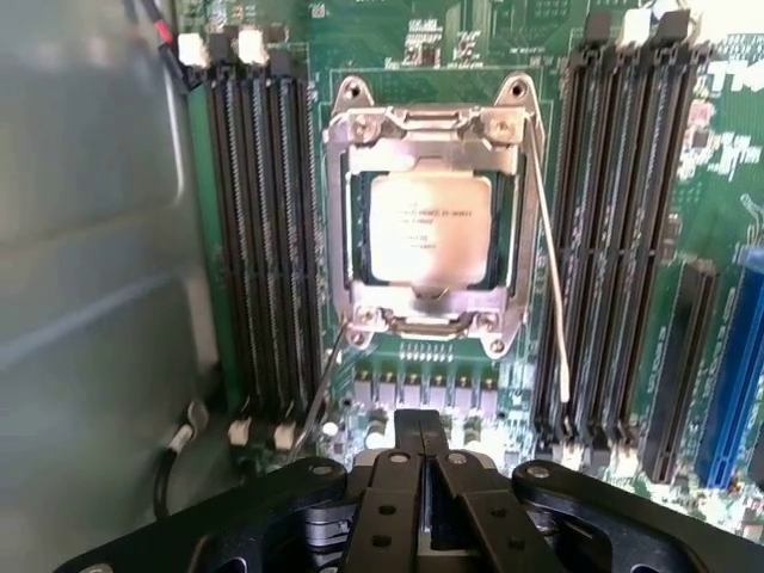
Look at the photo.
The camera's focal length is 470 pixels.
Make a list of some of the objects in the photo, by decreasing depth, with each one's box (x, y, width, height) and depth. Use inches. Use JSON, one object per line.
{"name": "black memory slot", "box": [227, 79, 40, 326], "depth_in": 7.0}
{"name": "black memory slot", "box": [294, 80, 27, 319], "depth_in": 6.9}
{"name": "black memory slot", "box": [264, 80, 42, 337], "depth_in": 6.9}
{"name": "black memory slot", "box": [238, 79, 45, 333], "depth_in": 6.8}
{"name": "blue expansion slot", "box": [695, 247, 69, 241], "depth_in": 6.8}
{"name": "black expansion slot", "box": [203, 50, 118, 370], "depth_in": 6.8}
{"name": "black cable", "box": [153, 449, 25, 71], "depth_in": 6.7}
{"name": "black memory slot", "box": [604, 48, 57, 391], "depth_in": 6.6}
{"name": "silver processor chip", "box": [369, 171, 123, 117], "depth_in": 6.6}
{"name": "black memory slot", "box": [252, 75, 39, 340], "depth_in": 6.6}
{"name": "black memory slot", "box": [207, 82, 47, 302], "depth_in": 6.5}
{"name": "black expansion slot", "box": [640, 260, 80, 223], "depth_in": 6.4}
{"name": "green motherboard", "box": [177, 0, 587, 541], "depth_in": 6.2}
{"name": "black memory slot", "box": [571, 49, 49, 394], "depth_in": 6.0}
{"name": "black memory slot", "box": [534, 53, 52, 389], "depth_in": 5.9}
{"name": "black memory slot", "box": [581, 51, 62, 395], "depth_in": 5.9}
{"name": "black expansion slot", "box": [532, 12, 79, 443], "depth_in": 5.8}
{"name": "black memory slot", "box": [590, 49, 57, 384], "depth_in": 5.8}
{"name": "black memory slot", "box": [620, 62, 77, 367], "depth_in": 5.7}
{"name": "black expansion slot", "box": [608, 11, 102, 434], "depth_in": 5.3}

